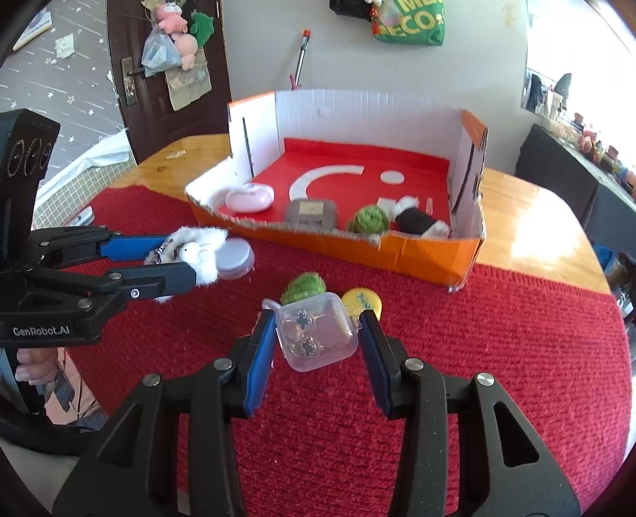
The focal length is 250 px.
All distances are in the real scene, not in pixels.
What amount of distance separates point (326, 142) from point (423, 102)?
156 mm

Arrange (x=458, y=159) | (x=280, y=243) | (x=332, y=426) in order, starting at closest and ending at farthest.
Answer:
1. (x=332, y=426)
2. (x=280, y=243)
3. (x=458, y=159)

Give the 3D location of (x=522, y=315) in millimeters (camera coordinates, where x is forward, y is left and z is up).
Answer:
(154, -176, -48)

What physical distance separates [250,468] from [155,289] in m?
0.114

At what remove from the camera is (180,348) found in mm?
155

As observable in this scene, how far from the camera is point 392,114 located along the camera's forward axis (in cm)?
28.3

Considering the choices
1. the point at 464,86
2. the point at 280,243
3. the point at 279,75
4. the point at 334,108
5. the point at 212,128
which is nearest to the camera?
the point at 280,243

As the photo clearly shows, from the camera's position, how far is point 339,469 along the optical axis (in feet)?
0.327

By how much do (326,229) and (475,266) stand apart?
14.4 centimetres

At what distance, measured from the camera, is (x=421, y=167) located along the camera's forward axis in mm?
313

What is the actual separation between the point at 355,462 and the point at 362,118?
0.373 meters

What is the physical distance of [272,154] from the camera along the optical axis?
362 mm

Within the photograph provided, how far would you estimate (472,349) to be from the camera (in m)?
0.143

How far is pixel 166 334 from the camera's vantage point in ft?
0.537

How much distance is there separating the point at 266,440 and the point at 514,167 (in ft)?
5.042

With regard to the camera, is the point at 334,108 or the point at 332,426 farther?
the point at 334,108

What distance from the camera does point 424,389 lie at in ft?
0.201

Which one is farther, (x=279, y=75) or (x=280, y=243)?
(x=279, y=75)

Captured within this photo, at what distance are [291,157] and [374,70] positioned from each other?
106.9cm

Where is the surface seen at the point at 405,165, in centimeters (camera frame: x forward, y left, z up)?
(32.1, -12.6, 13.3)

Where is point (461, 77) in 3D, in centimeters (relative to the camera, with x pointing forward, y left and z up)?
(80.2, -70.0, 88.4)

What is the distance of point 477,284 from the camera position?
0.183 m

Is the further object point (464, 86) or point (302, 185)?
point (464, 86)
